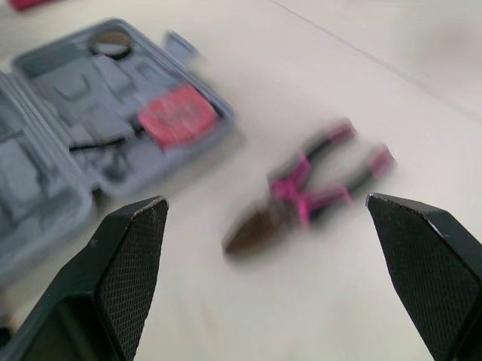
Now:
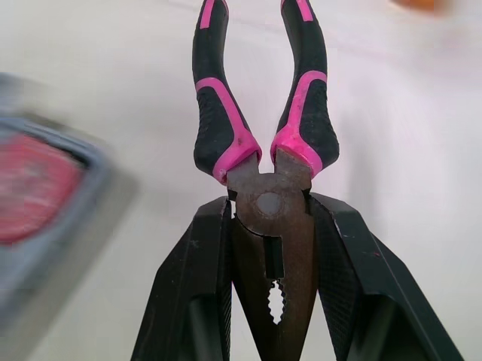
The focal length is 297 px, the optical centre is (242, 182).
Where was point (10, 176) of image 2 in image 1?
[176, 107]
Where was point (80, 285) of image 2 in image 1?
[193, 185]
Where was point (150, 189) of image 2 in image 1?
[253, 146]
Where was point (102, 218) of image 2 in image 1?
[217, 152]
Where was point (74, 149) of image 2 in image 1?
[217, 104]
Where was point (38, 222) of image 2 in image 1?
[185, 138]
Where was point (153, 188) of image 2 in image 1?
[255, 146]
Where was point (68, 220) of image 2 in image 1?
[200, 144]
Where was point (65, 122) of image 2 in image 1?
[213, 86]
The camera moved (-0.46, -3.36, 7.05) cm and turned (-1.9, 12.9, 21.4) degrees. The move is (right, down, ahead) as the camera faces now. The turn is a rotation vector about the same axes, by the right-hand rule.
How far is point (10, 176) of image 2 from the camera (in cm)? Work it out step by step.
In image 1: (176, 107)
Lens distortion: small
Corrected for the turn = (176, 107) rotated by (1.9, -12.9, -21.4) degrees = (73, 135)
Shift in x = 73 − 10 = 63 px
Pixels from centre = 73 − 242 = -169 px
Depth = (focal length × move right − pixels from centre × move ahead) ÷ shift = (297 × (-0.46) − (-169) × 7.05) ÷ 63 = (-136.62 − (-1191.45)) ÷ 63 = 1054.83 ÷ 63 = 16.7 cm
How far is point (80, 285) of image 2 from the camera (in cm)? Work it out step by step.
In image 1: (193, 185)
Lens distortion: small
Corrected for the turn = (193, 185) rotated by (1.9, -12.9, -21.4) degrees = (125, 207)
Shift in y = 207 − 285 = -78 px
Pixels from centre = 207 − 182 = 25 px
Depth = (focal length × move down − pixels from centre × move ahead) ÷ shift = (297 × (-3.36) − 25 × 7.05) ÷ (-78) = (-997.92 − 176.25) ÷ (-78) = -1174.17 ÷ (-78) = 15.1 cm
